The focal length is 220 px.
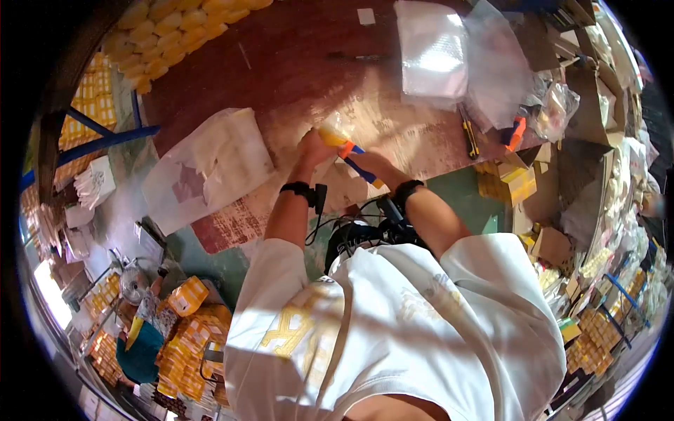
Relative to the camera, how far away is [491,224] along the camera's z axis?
151.6 cm

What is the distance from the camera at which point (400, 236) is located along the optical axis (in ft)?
1.657

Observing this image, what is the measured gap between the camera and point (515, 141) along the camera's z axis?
1.958ft

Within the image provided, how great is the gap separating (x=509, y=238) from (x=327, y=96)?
0.617 m

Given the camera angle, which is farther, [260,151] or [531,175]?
[531,175]

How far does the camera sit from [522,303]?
0.194 m

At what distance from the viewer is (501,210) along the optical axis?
57.00 inches

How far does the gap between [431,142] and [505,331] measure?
24.75 inches

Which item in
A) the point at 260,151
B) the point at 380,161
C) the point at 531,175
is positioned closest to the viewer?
the point at 380,161

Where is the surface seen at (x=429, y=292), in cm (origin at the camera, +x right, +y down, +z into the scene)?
(11.3, 11.1, 28.9)

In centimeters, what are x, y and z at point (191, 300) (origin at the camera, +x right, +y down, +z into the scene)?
(-135.2, 70.5, 134.0)

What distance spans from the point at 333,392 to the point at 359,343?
0.064 m

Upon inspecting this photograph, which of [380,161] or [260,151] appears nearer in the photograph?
[380,161]

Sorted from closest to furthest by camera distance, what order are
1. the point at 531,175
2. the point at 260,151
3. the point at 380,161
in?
the point at 380,161 < the point at 260,151 < the point at 531,175

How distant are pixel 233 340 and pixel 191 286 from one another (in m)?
1.697

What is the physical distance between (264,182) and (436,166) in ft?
1.873

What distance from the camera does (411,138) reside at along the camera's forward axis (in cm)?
65.9

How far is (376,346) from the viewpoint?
200 millimetres

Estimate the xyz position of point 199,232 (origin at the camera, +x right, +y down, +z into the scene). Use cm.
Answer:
(-66.8, 6.8, 77.3)

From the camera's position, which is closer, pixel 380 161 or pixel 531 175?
pixel 380 161

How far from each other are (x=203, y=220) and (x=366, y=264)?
75.2 cm

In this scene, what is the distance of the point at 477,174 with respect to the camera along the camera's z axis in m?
1.300

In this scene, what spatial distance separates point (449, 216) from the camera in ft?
1.197
